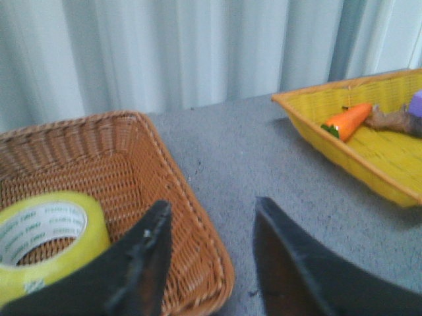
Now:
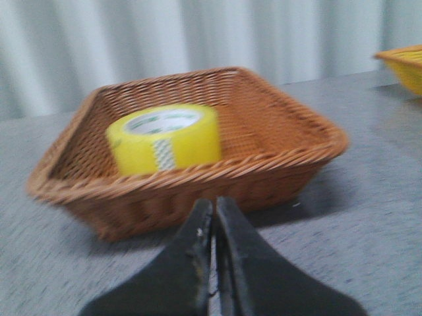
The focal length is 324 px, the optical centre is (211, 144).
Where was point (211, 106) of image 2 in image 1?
[108, 153]
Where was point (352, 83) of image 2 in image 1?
[252, 113]
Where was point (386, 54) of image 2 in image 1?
[280, 96]
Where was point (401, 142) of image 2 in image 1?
[289, 211]
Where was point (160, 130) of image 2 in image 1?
[41, 224]
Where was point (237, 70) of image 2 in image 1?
[135, 116]
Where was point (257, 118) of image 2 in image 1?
[155, 191]
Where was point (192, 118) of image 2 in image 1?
[79, 214]
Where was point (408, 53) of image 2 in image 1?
[300, 95]
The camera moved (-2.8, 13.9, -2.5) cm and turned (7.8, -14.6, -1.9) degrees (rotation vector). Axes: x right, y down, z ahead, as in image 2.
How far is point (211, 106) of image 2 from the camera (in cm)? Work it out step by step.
In image 1: (108, 153)
Lens distortion: small
With the camera's turn undone = (108, 153) rotated by (-7.8, 14.6, 1.9) degrees = (192, 194)
Parallax in y = 194 - 106 = 88 px
Pixels from centre = 194 - 144 = 50 px
Depth = (focal length * move down - pixels from centre * move ahead) / parallax = (324 * 13.9 - 50 * (-2.5)) / 88 = (4503.6 - (-125)) / 88 = 4628.6 / 88 = 52.6 cm
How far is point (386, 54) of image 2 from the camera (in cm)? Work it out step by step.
In image 1: (280, 96)
Lens distortion: small
With the camera's turn undone = (280, 96) rotated by (-7.8, 14.6, 1.9) degrees = (373, 142)
Parallax in y = 142 - 54 = 88 px
Pixels from centre = 142 - 144 = -2 px
Depth = (focal length * move down - pixels from centre * move ahead) / parallax = (324 * 13.9 - (-2) * (-2.5)) / 88 = (4503.6 - 5) / 88 = 4498.6 / 88 = 51.1 cm
